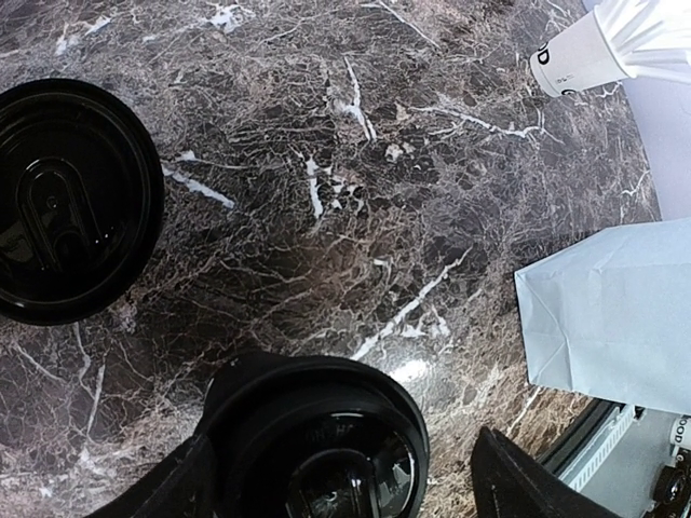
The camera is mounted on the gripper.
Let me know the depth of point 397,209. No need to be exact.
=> about 260 mm
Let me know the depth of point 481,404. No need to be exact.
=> about 281 mm
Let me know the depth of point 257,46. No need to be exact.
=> about 225 mm
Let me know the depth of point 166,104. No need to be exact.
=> about 199 mm
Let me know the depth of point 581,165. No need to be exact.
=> about 380 mm
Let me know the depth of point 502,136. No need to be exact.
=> about 316 mm
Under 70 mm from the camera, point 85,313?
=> no
